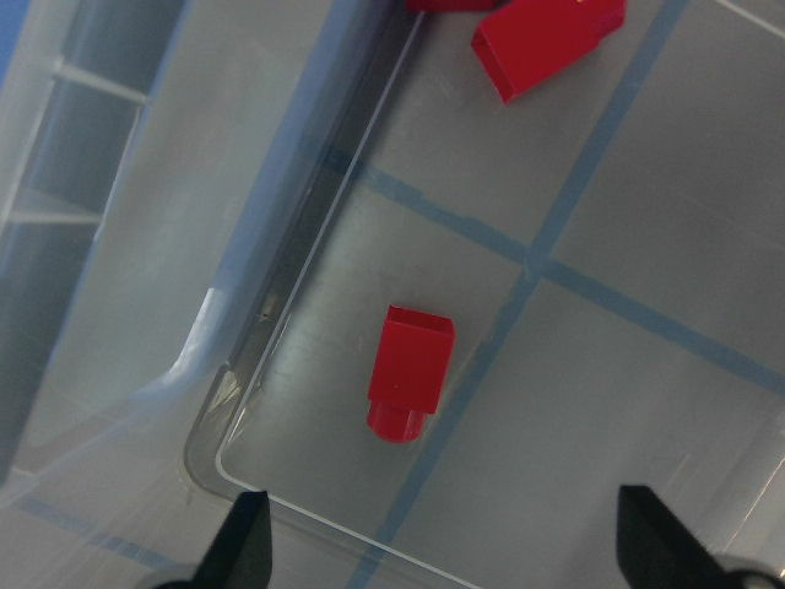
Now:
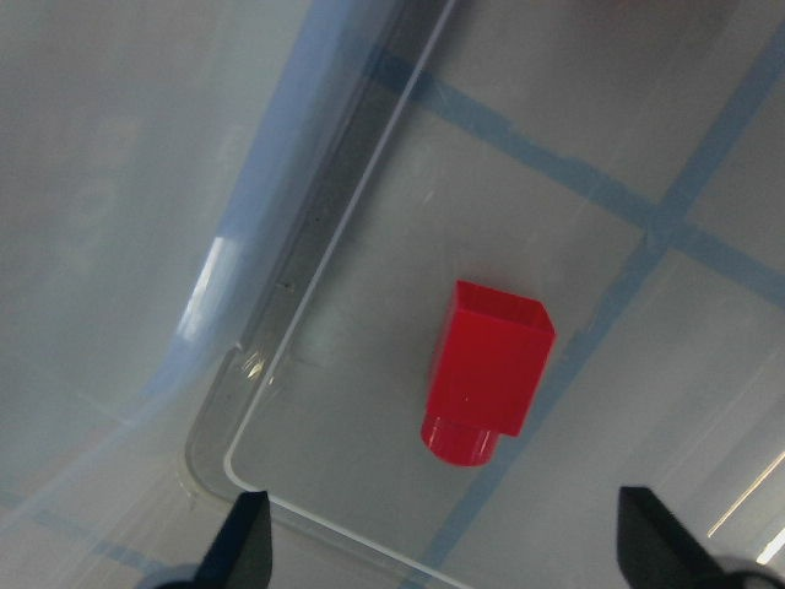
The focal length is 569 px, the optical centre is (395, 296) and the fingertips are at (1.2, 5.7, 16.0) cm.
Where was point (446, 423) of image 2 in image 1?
[384, 408]
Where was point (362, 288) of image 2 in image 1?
[321, 315]
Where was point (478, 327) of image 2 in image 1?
[403, 333]
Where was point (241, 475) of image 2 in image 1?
[229, 471]
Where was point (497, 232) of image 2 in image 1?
[417, 269]
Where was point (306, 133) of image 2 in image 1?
[277, 203]
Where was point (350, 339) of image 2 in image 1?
[313, 353]
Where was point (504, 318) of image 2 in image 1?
[419, 326]
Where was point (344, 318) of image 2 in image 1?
[308, 338]
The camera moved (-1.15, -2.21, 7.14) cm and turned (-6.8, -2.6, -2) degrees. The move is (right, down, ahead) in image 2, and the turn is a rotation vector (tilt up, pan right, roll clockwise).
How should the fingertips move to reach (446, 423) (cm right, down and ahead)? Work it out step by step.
Match in image 1: (384, 408)
Lens distortion: small
With the camera's turn undone = (384, 408) rotated by (6.8, 2.6, 2) degrees = (407, 339)
Shift in y = 339 - 423 = -84 px
Pixels from centre = 339 - 296 = 43 px
Depth = (focal length × move down - pixels from centre × move ahead) / shift = (569 × (-2.21) - 43 × 7.14) / (-84) = (-1257.49 - 307.02) / (-84) = -1564.51 / (-84) = 18.6 cm
Right of the camera = (x - centre x) × depth / focal length = (446 - 395) × 18.6 / 569 = 1.7 cm
Down from the camera = (y - centre y) × depth / focal length = (423 - 296) × 18.6 / 569 = 4.2 cm
Offset = (right, down, depth) - fingertips = (1.7, 4.2, 18.6) - (1.2, 5.7, 16.0) = (0.5, -1.5, 2.6) cm
Would the fingertips close on that exact spot? no
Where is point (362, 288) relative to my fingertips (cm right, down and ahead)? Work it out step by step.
Match in image 1: (321, 315)
Lens distortion: small
With the camera's turn undone = (321, 315) rotated by (6.8, 2.6, 2) degrees = (348, 245)
Shift in y = 245 - 288 = -43 px
Pixels from centre = 245 - 296 = -51 px
Depth = (focal length × move down - pixels from centre × move ahead) / shift = (569 × (-2.21) - (-51) × 7.14) / (-43) = (-1257.49 - (-364.14)) / (-43) = -893.35 / (-43) = 20.8 cm
Right of the camera = (x - centre x) × depth / focal length = (362 - 395) × 20.8 / 569 = -1.2 cm
Down from the camera = (y - centre y) × depth / focal length = (288 - 296) × 20.8 / 569 = -0.3 cm
Offset = (right, down, depth) - fingertips = (-1.2, -0.3, 20.8) - (1.2, 5.7, 16.0) = (-2.4, -6.0, 4.8) cm
Would the fingertips close on that exact spot? no
